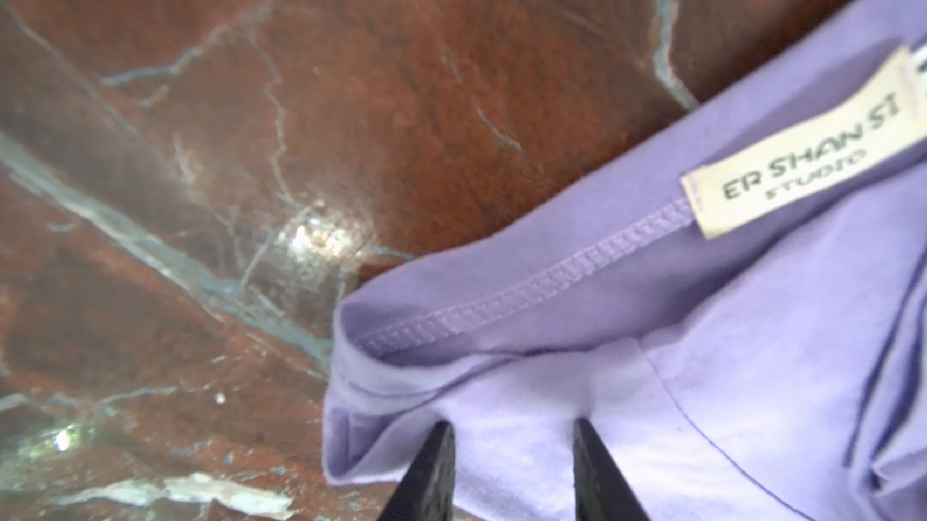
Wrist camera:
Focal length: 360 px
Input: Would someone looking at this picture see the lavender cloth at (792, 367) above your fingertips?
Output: Yes.
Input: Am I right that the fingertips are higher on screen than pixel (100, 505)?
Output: Yes.
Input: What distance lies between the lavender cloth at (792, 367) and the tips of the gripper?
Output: It's 73 millimetres.
